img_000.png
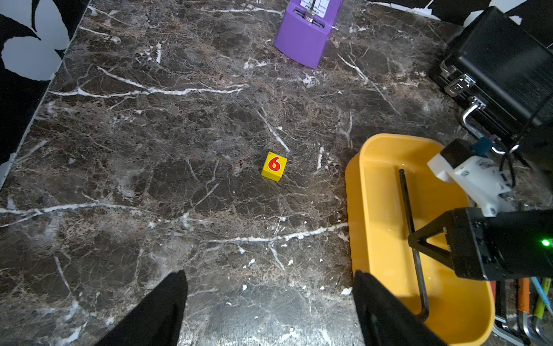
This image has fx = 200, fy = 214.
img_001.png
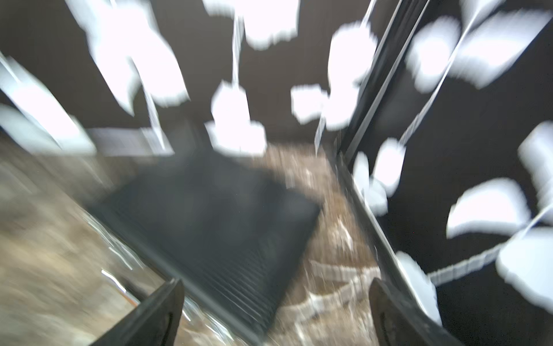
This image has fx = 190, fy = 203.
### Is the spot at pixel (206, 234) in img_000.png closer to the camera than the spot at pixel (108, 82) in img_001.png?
Yep

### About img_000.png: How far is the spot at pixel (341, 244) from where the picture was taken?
29.8 cm

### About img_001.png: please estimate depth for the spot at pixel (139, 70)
32.5 cm

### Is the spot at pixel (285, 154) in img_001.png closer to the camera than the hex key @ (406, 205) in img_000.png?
Nope

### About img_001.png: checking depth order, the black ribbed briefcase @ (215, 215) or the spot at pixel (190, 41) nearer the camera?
The black ribbed briefcase @ (215, 215)

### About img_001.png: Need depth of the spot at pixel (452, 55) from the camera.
25.1 cm

